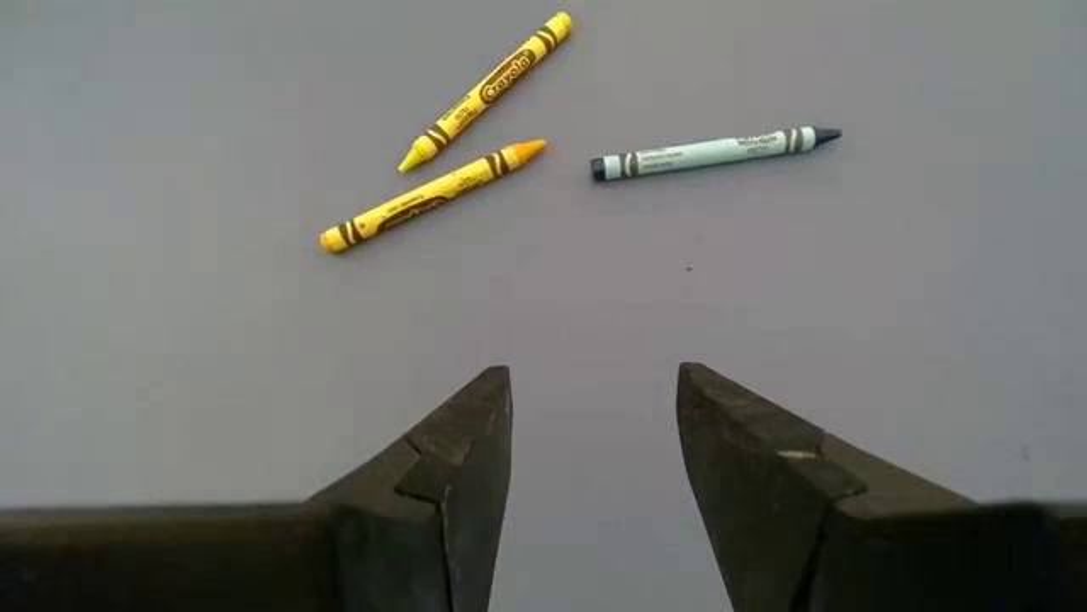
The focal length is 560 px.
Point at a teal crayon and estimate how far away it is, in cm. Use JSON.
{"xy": [794, 141], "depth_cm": 20.0}
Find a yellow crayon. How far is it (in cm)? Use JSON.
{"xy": [493, 167], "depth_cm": 20.7}
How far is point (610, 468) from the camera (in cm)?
17.9
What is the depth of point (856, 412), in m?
0.18
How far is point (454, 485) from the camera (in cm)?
6.4
